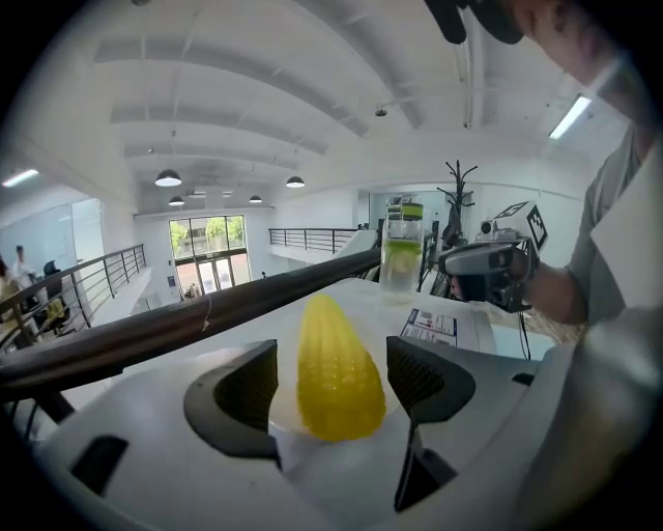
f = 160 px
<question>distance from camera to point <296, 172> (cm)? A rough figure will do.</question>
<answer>Somewhere near 548 centimeters.</answer>
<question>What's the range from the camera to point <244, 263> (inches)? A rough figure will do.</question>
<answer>Around 280 inches.</answer>
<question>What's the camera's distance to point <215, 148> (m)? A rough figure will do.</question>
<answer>Close to 3.17 meters.</answer>
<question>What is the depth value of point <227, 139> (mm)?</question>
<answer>Looks like 2940 millimeters.</answer>
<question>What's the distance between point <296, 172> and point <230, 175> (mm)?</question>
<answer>approx 2591 millimeters</answer>
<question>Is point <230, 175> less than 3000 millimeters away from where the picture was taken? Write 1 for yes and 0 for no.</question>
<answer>0</answer>
